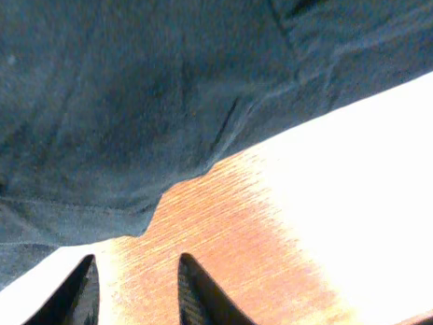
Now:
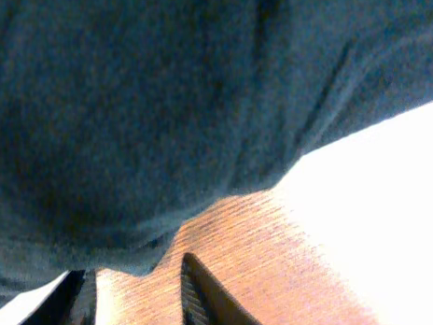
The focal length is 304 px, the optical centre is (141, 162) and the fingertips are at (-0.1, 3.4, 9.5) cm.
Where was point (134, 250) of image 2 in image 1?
[131, 214]
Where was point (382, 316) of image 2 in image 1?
[324, 274]
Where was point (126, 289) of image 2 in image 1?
[127, 249]
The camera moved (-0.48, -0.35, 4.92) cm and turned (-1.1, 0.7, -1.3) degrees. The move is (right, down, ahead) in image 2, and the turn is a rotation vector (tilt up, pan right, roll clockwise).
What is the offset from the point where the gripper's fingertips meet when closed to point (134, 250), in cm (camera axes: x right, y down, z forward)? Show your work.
Match in image 1: (131, 214)
Lens distortion: small
Corrected for the turn = (131, 214) rotated by (1.1, -0.7, 1.3) degrees = (126, 208)
Parallax in y = 208 - 250 = -42 px
Pixels from centre = 208 - 162 = 46 px
Depth = (focal length · move down - pixels from centre · move ahead) / parallax = (304 · (-0.35) - 46 · 4.92) / (-42) = (-106.4 - 226.32) / (-42) = -332.72 / (-42) = 7.9 cm
Right of the camera = (x - centre x) · depth / focal length = (134 - 141) · 7.9 / 304 = -0.2 cm
Down from the camera = (y - centre y) · depth / focal length = (250 - 162) · 7.9 / 304 = 2.3 cm
Offset = (right, down, depth) - fingertips = (-0.2, 2.3, 7.9) - (-0.1, 3.4, 9.5) = (-0.1, -1.1, -1.6) cm
Between the fingers? maybe
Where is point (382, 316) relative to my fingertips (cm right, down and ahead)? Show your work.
Match in image 1: (324, 274)
Lens distortion: small
Corrected for the turn = (324, 274) rotated by (1.1, -0.7, 1.3) degrees = (315, 271)
Parallax in x = 315 - 382 = -67 px
Pixels from centre = 315 - 141 = 174 px
Depth = (focal length · move right - pixels from centre · move ahead) / parallax = (304 · (-0.48) - 174 · 4.92) / (-67) = (-145.92 - 856.08) / (-67) = -1002 / (-67) = 15.0 cm
Right of the camera ≈ 12.1 cm
Down from the camera ≈ 7.7 cm
Offset = (right, down, depth) - fingertips = (12.1, 7.7, 15.0) - (-0.1, 3.4, 9.5) = (12.2, 4.3, 5.5) cm
Between the fingers? no
